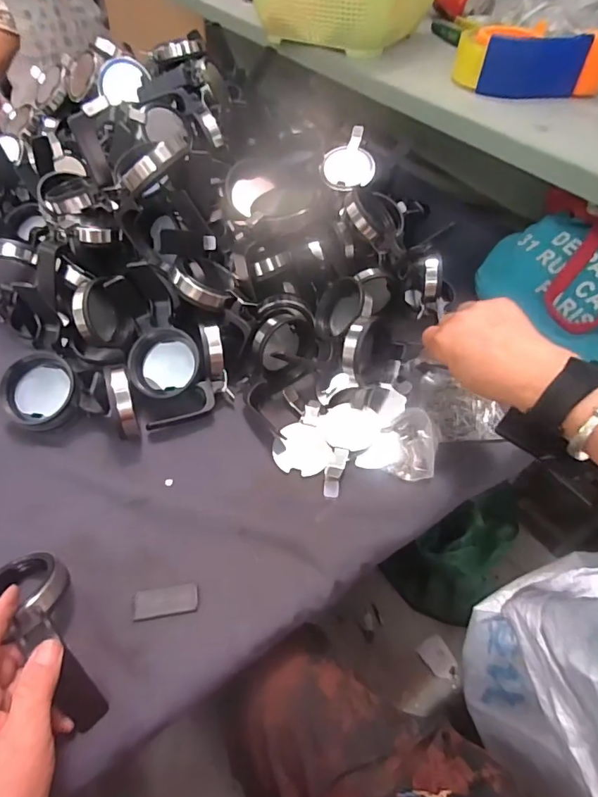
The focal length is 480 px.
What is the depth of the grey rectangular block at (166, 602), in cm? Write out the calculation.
Edges: (132, 608), (199, 597)
Real span ≈ 5.4 cm
Span in pixels = sqrt((199 - 132)^2 + (608 - 597)^2) = 68 px
Distance = focal length * real span / span in pixels = 480 * 5.4 / 68 = 38.1 cm
